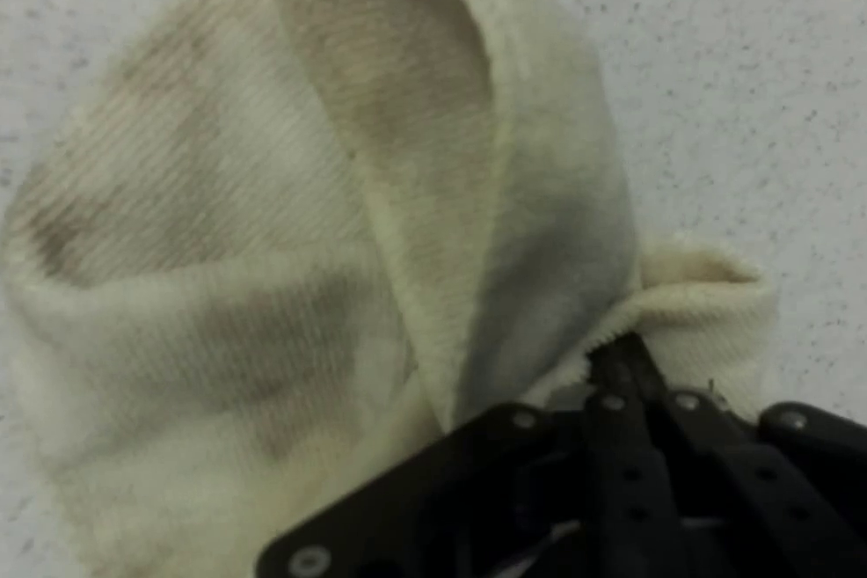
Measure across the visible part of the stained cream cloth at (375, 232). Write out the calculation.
Real span ≈ 13.9 cm
Edges: (13, 365), (617, 144)
Span in the image = √((617 − 13)² + (365 − 144)²) = 643 px
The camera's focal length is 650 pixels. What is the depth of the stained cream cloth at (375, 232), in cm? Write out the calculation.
Distance = focal length × real span / span in the image = 650 × 13.9 / 643 = 14.1 cm
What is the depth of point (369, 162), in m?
0.144
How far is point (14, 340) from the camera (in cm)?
13.4
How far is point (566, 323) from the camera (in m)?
0.152
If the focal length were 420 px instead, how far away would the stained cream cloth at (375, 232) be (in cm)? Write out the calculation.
Distance = focal length × real span / span in the image = 420 × 13.9 / 643 = 9.1 cm
